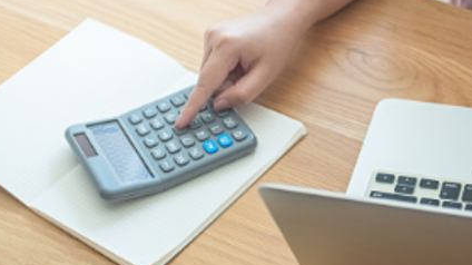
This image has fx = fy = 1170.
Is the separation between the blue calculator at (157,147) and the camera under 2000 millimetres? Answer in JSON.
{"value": true}
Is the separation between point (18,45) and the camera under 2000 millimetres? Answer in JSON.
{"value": true}
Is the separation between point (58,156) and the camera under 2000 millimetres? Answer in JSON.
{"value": true}
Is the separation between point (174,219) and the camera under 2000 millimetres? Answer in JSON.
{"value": true}
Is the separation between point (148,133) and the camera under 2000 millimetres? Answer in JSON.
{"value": true}
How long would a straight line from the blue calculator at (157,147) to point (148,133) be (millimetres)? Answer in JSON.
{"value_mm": 19}
